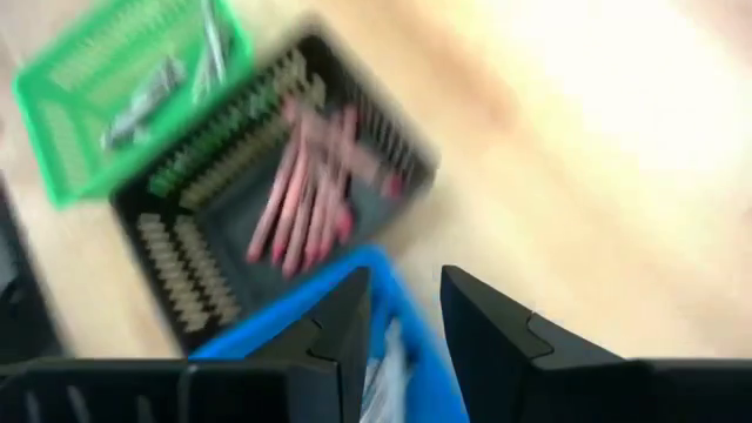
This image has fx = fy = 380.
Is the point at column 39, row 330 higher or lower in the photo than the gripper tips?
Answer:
Lower
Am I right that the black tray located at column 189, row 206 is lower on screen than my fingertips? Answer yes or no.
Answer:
No
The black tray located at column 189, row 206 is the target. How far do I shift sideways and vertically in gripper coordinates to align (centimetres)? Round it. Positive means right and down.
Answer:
-13, 3
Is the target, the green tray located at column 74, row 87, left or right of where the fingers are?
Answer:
left
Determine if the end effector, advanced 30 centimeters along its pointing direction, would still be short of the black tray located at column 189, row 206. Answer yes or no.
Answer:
No
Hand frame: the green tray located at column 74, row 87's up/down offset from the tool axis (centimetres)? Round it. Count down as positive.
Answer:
-5
